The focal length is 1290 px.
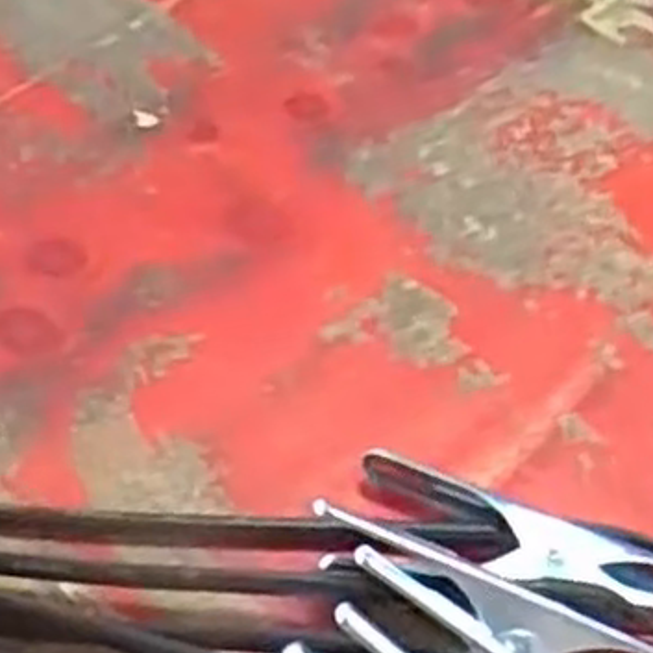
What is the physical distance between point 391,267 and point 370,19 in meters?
0.203

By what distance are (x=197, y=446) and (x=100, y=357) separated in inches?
2.59

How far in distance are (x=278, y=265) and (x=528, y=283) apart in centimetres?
11.3

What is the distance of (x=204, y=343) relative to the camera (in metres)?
0.569

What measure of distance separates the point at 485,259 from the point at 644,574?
0.637 ft

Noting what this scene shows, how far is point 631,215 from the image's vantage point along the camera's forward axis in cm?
63.2

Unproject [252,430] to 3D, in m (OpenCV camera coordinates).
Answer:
(-0.031, 0.043, 0.534)

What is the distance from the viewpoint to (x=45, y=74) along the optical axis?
0.715m

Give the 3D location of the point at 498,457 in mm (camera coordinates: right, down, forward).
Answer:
(68, 53, 521)

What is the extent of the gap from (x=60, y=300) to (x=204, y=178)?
0.107m

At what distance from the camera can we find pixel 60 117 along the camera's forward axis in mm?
691

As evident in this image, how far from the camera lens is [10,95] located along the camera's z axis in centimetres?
70.2

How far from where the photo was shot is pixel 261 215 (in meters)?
0.635

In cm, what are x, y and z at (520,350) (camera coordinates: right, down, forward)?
(8.2, 1.1, 56.7)

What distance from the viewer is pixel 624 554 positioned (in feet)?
1.532

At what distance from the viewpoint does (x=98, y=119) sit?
2.265 ft

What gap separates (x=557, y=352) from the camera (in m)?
0.566

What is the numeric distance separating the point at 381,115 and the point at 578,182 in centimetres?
10.7
